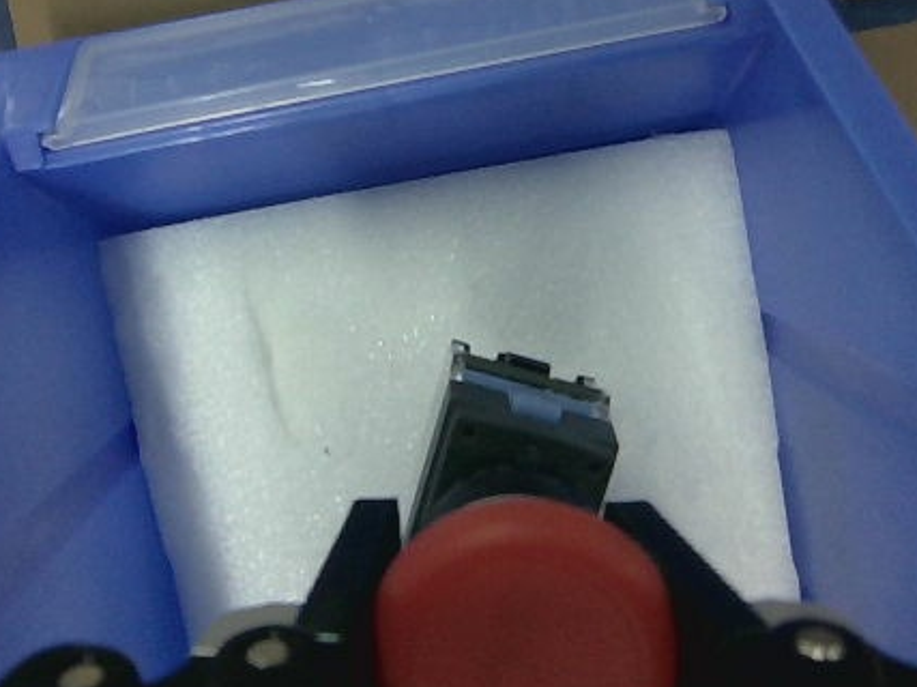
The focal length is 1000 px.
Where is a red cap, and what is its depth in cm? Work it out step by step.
Position in the image: (522, 617)
Endpoints: (376, 603), (668, 603)
Size in the image = 668 - 376 = 292 px
Actual size ≈ 3.6 cm
Depth = focal length · actual size / size in the image = 1000 · 3.6 / 292 = 12.3 cm
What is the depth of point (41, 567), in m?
0.224
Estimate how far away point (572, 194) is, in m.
0.275
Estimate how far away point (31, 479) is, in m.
0.224
